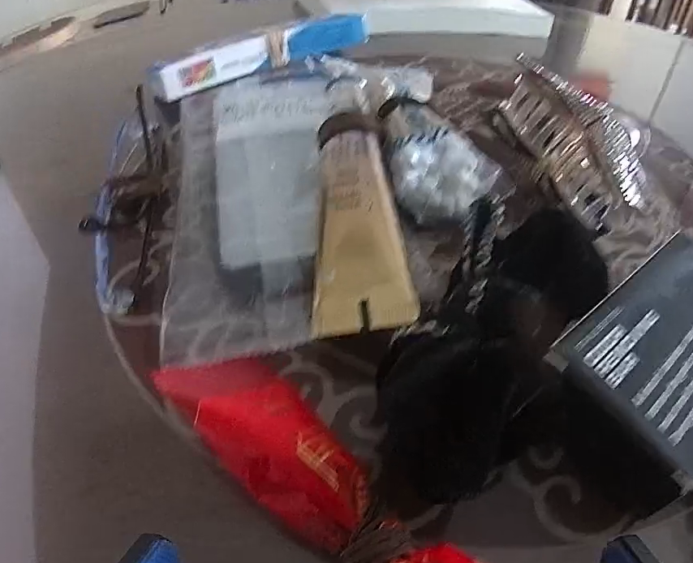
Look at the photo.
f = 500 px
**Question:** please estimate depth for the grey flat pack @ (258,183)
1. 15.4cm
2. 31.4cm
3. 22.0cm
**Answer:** 3. 22.0cm

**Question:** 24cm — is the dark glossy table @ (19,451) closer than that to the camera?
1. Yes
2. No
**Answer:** 1. Yes

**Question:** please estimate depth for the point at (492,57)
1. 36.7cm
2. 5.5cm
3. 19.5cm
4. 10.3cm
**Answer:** 1. 36.7cm

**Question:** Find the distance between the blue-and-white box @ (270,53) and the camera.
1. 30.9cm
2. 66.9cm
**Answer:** 1. 30.9cm

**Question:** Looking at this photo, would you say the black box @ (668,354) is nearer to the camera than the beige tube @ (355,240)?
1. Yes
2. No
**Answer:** 1. Yes

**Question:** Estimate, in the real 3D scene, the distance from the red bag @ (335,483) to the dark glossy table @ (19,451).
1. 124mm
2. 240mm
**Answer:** 1. 124mm

